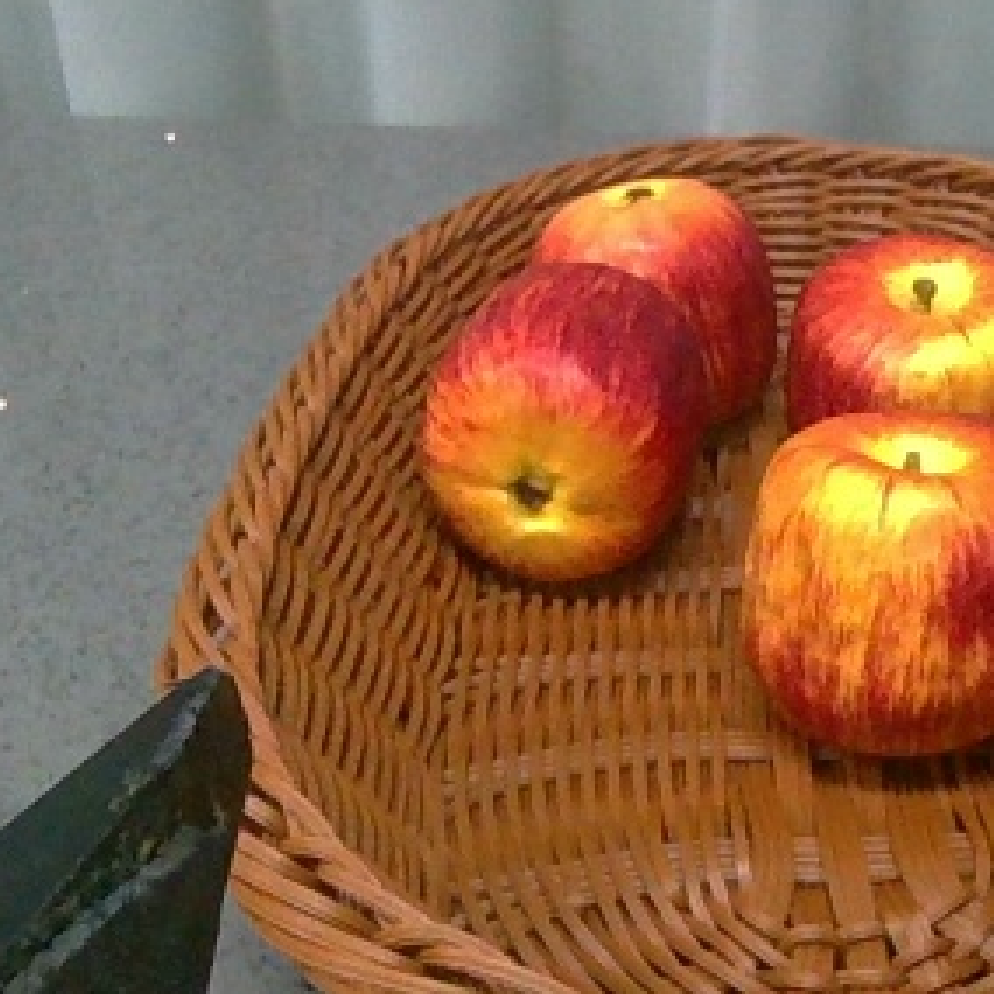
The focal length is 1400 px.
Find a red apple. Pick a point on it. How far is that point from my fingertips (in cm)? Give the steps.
Where the fingertips would meet: pixel (807, 693), depth ~ 10.2 cm
Red apple: pixel (908, 589), depth ~ 25.6 cm
Forward = object depth - fingertip depth = 25.6 - 10.2 = 15.4 cm
Right of the fingertips ~ 3.2 cm
Down from the fingertips ~ 1.4 cm
Straight-line distance = sqrt(forward**2 + right**2 + down**2) = sqrt(15.4**2 + 3.2**2 + 1.4**2) = 15.8 cm
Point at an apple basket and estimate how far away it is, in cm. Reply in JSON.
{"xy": [792, 974], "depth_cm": 24.5}
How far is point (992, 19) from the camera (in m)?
0.649
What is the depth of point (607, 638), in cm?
32.5
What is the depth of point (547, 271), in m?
0.339
